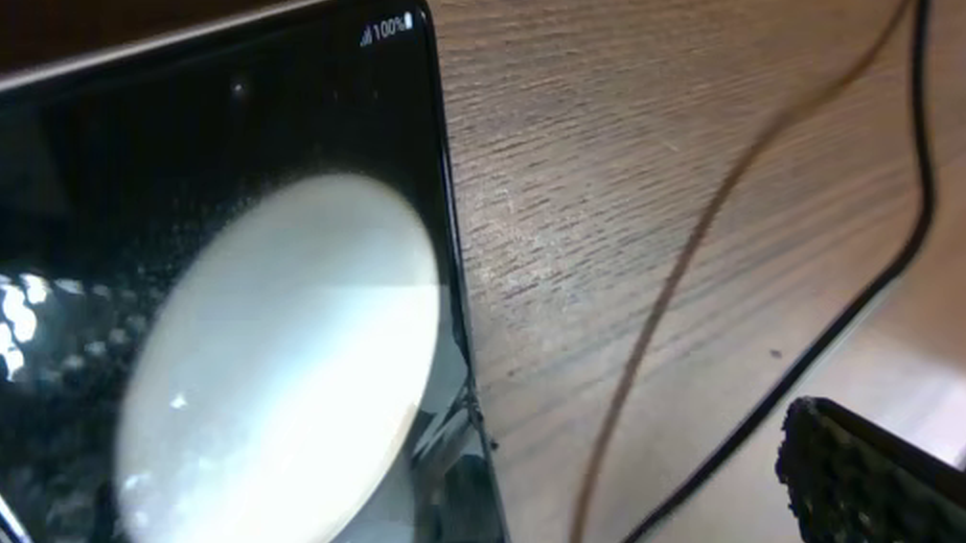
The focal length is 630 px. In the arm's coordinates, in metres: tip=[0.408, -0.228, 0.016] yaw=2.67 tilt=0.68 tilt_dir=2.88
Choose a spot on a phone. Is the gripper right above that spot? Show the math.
Phone: pixel (81, 165)
Where the gripper would land: (436, 371)
Offset right in the image: about -0.045 m
Offset up in the image: about 0.046 m
Image right, in the arm's axes = (cos(yaw), sin(yaw)) = (cos(2.67), sin(2.67)) = (-0.891, 0.454)
Image up, in the arm's axes = (-sin(yaw), cos(yaw)) = (-0.454, -0.891)
Move = offset right * image right + offset up * image up = -0.045 * (-0.891, 0.454) + 0.046 * (-0.454, -0.891) = (0.019, -0.061) m
New position = tip + move = (0.408, -0.228) + (0.019, -0.061) = (0.427, -0.289) m
Distance to move = sqrt(0.019^2 + (-0.061)^2) = 0.064 m
Lined up (within 0.02 m)? 0.064 >= 0.02, so no
